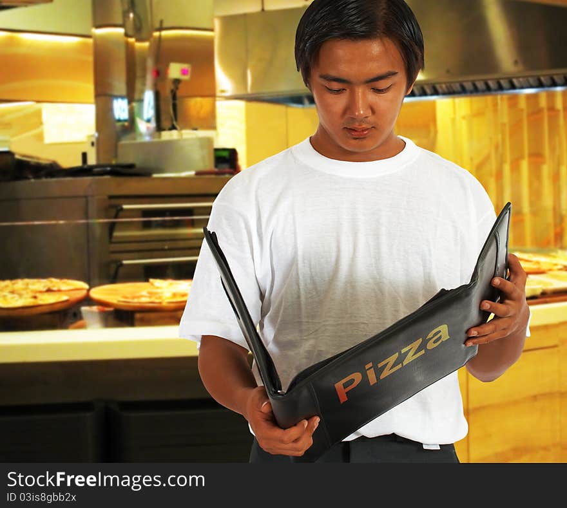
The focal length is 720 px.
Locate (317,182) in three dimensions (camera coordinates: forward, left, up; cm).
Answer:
(92, -4, 9)

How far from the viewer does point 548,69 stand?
3645 mm

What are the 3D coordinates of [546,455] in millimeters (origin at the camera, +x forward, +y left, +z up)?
(2412, -877, -672)

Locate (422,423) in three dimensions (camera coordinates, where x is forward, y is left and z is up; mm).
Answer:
(897, -172, -210)

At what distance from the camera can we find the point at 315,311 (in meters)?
0.92

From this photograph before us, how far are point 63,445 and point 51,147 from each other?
398 cm

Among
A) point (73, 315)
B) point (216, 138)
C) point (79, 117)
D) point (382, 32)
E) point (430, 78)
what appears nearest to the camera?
point (382, 32)

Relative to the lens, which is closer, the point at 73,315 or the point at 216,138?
the point at 73,315

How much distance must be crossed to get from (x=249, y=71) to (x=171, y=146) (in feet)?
2.15

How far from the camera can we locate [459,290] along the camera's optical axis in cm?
75

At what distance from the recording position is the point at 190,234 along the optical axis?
2.25 meters

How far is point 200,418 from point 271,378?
152cm

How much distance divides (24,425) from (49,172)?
1978mm

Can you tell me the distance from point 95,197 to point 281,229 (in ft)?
8.20

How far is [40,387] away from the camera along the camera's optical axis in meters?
2.21

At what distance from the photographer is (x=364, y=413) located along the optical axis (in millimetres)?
774

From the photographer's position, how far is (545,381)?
240cm

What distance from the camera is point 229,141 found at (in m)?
5.55

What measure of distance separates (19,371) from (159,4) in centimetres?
301

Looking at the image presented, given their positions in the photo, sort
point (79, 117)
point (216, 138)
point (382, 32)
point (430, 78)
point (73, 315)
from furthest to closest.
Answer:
point (79, 117)
point (216, 138)
point (430, 78)
point (73, 315)
point (382, 32)

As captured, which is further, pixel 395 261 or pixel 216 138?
pixel 216 138

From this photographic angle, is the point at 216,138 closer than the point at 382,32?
No

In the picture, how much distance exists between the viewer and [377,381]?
760mm
